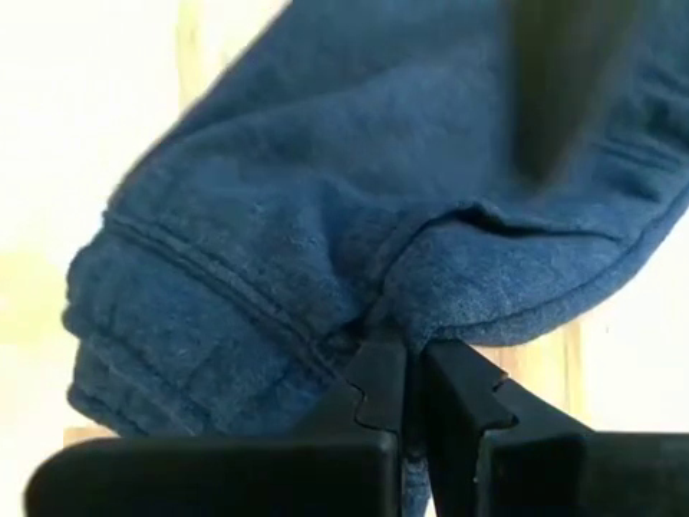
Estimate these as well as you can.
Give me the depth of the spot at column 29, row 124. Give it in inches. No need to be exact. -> 7 in
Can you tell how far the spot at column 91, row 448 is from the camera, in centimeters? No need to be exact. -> 4 cm
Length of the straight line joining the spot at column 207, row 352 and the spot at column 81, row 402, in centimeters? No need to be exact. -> 5 cm
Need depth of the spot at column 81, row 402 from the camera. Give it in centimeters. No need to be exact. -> 13 cm
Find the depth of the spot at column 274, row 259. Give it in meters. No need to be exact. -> 0.12 m
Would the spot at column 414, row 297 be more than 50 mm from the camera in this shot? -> yes
